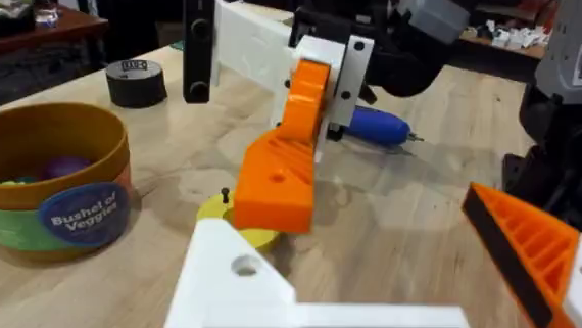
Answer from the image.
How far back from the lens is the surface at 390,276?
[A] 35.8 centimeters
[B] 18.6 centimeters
A

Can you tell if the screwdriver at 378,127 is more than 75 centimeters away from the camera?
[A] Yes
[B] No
B

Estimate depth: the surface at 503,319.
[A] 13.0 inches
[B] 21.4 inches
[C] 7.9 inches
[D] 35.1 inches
A

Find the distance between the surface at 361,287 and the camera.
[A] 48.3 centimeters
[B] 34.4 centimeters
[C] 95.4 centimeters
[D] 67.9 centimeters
B

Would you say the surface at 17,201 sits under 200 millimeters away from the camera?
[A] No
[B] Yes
A

